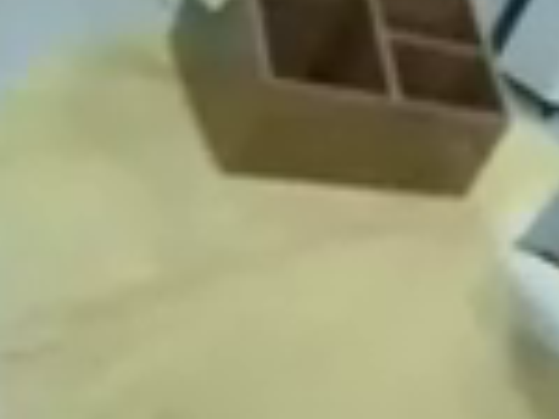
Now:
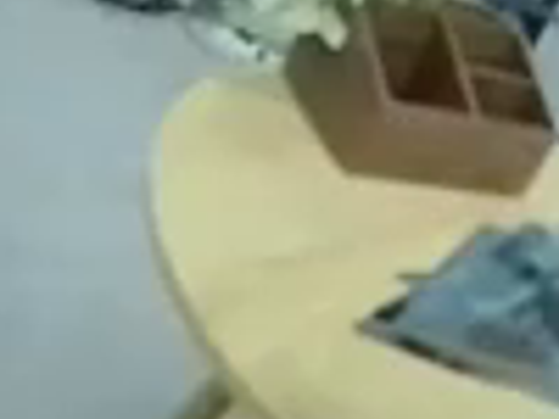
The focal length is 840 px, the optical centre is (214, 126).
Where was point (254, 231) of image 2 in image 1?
[68, 257]
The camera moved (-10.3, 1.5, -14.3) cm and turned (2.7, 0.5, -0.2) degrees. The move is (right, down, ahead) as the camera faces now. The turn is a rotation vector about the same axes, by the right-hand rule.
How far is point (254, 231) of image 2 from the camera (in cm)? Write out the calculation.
In image 1: (68, 257)
Lens distortion: small
Without the rotation = (68, 257) rotated by (-2.7, -0.5, 0.2) degrees = (59, 298)
Parallax in x = 59 - 254 = -195 px
Pixels from centre = 59 - 214 = -155 px
Depth = (focal length * move right - pixels from centre * move ahead) / parallax = (840 * (-10.3) - (-155) * (-14.3)) / (-195) = (-8652 - 2216.5) / (-195) = -10868.5 / (-195) = 55.7 cm
